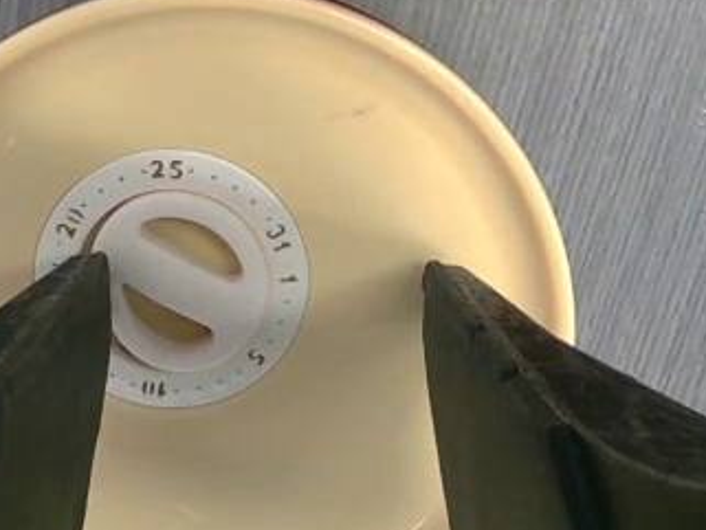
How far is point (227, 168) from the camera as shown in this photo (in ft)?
0.48

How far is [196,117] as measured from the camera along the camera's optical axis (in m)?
0.14

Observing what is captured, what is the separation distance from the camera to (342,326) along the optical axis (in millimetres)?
156

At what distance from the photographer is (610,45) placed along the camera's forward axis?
0.21 meters

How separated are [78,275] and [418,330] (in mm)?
56

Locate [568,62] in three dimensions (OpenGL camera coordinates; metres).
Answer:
(0.048, 0.046, -0.214)

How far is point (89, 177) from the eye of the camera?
0.471 ft

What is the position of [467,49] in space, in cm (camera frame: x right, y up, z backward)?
(2.5, 4.8, -21.2)

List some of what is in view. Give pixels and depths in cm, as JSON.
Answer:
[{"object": "beige lid", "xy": [381, 161], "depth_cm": 14.7}]

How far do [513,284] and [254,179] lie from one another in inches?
1.77

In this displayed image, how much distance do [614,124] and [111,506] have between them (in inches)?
5.36

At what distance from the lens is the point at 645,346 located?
23.7 cm

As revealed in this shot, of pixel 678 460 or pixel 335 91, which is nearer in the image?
pixel 678 460

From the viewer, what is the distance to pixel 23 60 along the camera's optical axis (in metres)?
0.13

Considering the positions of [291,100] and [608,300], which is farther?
[608,300]

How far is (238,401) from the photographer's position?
0.16 meters

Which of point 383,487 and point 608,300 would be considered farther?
point 608,300

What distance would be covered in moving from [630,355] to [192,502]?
4.73 inches
